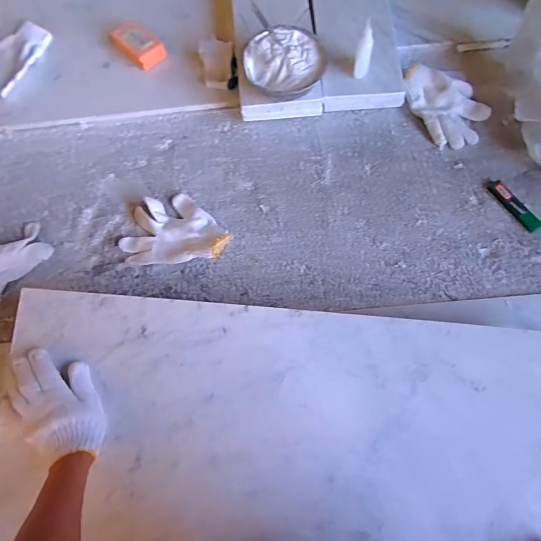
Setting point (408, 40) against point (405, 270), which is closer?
point (405, 270)

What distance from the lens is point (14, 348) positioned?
54.0 cm

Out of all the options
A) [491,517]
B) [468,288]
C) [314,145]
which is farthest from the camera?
[314,145]

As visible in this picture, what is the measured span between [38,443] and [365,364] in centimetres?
45.1

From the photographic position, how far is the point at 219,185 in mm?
677

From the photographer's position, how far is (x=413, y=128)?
26.80 inches

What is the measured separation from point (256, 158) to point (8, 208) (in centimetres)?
46.5

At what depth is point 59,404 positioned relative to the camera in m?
0.49

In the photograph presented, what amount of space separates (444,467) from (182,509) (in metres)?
0.38

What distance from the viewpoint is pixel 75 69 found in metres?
0.79

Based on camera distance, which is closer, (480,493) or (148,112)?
(480,493)

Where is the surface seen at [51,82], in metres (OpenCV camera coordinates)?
(-0.425, -0.368, 0.782)

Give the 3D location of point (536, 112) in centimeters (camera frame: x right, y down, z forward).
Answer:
(49.1, -29.0, 60.9)

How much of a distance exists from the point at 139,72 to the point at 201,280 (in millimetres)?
463

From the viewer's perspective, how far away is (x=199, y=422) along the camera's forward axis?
1.623ft

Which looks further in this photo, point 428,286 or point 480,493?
point 428,286

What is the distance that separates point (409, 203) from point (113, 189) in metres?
0.55

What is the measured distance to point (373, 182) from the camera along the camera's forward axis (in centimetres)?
65.0

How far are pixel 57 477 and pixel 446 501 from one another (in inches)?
19.62

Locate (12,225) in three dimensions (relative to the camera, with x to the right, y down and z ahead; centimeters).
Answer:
(-45.6, -7.5, 69.4)

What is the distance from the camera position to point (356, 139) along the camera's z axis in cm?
68.5

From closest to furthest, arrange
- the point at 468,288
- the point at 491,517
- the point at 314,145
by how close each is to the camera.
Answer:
the point at 491,517 < the point at 468,288 < the point at 314,145

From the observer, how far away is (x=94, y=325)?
0.54 m
